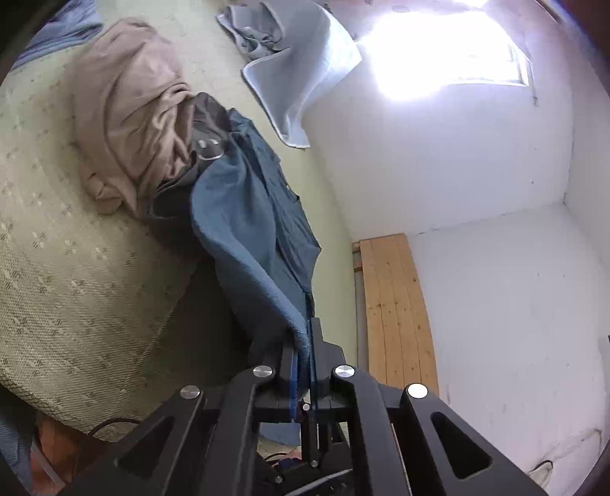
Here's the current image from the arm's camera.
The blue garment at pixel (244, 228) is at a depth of 0.376 m.
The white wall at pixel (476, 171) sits 1.269 m from the camera.
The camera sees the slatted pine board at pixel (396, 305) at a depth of 1.420 m.
